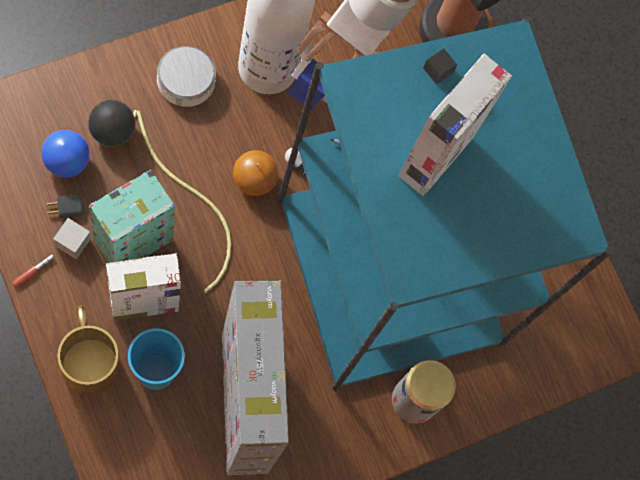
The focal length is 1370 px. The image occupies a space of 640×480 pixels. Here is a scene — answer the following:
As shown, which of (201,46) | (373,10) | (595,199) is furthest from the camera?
(595,199)

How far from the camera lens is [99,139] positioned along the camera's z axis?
1.928m

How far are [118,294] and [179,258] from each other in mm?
188

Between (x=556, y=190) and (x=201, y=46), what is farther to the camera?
(x=201, y=46)

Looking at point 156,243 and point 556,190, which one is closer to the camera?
point 556,190

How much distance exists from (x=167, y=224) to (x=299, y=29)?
316mm

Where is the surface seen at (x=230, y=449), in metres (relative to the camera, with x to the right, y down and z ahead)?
(-0.115, 0.270, 1.764)

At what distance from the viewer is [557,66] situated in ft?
9.342

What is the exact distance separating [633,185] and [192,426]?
1.283 meters

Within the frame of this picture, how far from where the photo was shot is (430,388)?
5.900ft

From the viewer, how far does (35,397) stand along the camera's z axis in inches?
99.42

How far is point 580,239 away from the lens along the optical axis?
59.01 inches

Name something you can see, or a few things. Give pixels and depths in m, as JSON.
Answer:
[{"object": "box", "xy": [254, 378], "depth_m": 1.598}, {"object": "mug", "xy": [88, 358], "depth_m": 1.875}]

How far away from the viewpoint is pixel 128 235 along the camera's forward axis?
1.780 metres

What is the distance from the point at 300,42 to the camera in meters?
1.884

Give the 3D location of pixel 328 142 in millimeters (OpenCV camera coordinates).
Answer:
(11, -124, 1744)

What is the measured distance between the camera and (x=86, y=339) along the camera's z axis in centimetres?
187.8

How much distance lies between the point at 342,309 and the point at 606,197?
40.61 inches
